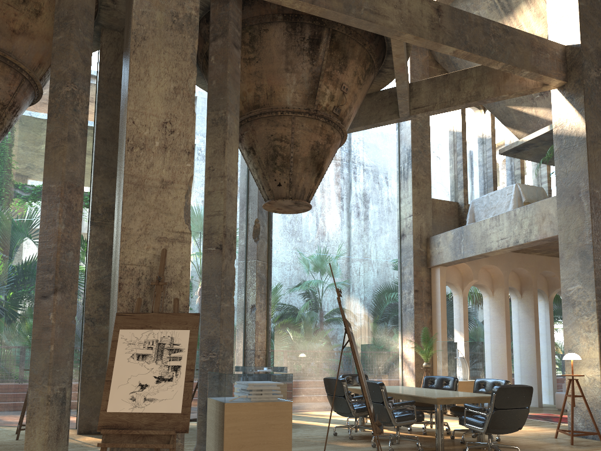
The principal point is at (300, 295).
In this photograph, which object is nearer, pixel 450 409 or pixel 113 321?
pixel 113 321

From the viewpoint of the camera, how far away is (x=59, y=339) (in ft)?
18.4

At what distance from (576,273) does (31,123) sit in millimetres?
42317

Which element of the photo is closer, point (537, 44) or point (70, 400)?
point (70, 400)

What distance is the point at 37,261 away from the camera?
5.74 m

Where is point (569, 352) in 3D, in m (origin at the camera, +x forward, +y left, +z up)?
(8.16, -4.25, -0.90)

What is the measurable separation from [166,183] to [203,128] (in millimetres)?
44630

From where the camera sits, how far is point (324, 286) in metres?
49.3

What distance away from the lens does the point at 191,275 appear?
147 feet

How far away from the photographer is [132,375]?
159 inches

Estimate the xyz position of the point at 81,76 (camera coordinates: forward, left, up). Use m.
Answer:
(6.05, 2.56, 2.57)

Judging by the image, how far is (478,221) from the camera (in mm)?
10761

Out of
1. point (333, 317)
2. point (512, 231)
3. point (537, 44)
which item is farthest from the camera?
point (333, 317)

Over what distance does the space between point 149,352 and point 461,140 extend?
1123 cm

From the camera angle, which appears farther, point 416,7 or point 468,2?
point 468,2

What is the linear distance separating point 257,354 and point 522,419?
5766mm

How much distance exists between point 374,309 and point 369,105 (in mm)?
41761

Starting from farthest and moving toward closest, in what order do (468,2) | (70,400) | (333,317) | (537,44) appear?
(333,317) > (468,2) > (537,44) > (70,400)

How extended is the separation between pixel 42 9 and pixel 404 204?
8.48m

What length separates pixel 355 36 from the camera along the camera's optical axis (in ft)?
25.6

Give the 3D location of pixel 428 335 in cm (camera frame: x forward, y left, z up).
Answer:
(1135, -282, -89)

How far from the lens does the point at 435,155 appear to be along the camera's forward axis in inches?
2314

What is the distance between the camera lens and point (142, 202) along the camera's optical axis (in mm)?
4665
